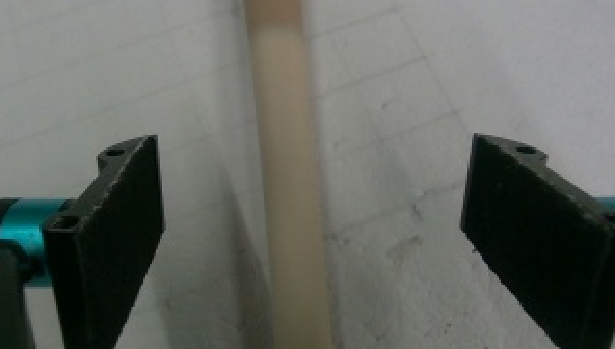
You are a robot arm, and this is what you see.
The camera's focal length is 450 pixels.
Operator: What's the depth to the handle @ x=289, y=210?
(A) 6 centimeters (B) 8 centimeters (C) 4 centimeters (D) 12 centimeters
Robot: D
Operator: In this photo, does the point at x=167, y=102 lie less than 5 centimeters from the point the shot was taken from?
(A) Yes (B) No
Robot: B
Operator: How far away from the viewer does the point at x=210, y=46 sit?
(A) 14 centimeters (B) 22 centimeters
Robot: A
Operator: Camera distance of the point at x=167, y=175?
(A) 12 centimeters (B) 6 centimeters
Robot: A
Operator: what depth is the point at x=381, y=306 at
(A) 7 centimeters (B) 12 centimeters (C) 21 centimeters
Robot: B
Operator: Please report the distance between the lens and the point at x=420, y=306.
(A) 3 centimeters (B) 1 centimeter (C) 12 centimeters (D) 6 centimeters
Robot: C
